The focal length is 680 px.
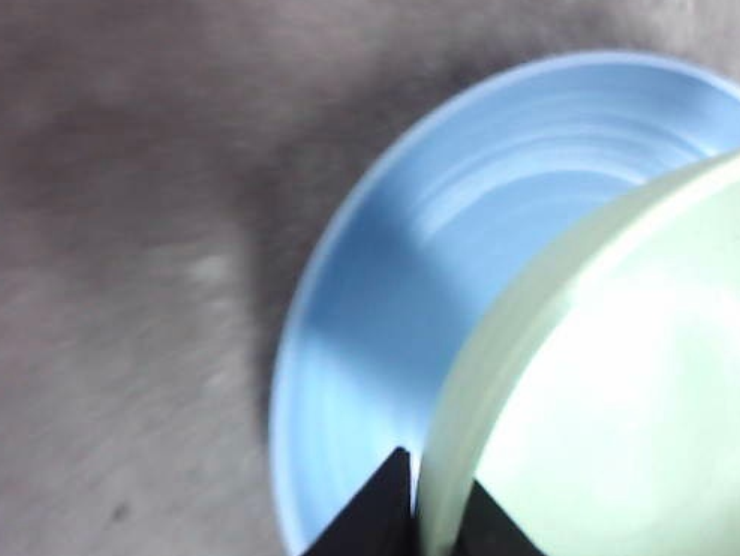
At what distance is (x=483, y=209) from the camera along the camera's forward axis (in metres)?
0.201

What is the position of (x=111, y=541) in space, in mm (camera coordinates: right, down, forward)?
(-70, 72, 190)

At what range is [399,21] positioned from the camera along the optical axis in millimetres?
197

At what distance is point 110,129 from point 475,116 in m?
0.095

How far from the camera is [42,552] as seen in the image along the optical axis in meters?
0.187

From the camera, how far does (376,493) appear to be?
3.97 inches

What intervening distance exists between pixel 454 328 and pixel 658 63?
0.094m

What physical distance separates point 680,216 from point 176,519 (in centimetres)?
15.3

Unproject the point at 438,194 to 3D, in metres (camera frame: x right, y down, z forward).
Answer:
(0.020, -0.024, 0.194)

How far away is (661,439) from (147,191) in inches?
5.65

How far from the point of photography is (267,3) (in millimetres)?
189

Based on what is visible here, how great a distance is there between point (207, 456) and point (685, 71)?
0.565 feet

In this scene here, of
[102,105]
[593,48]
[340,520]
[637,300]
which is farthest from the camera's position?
[593,48]

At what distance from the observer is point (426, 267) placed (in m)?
0.198

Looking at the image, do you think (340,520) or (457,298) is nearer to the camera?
(340,520)

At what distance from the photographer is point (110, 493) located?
0.189 metres

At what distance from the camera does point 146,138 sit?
0.185 meters

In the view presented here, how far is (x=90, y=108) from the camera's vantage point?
0.182 meters

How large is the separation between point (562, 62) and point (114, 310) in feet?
0.446

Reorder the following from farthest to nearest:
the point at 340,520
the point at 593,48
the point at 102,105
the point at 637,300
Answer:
the point at 593,48 → the point at 102,105 → the point at 637,300 → the point at 340,520

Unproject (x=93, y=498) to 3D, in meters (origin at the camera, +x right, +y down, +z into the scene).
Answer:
(-0.074, 0.059, 0.188)

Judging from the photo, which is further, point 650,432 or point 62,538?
point 62,538

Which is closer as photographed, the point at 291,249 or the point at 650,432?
the point at 650,432
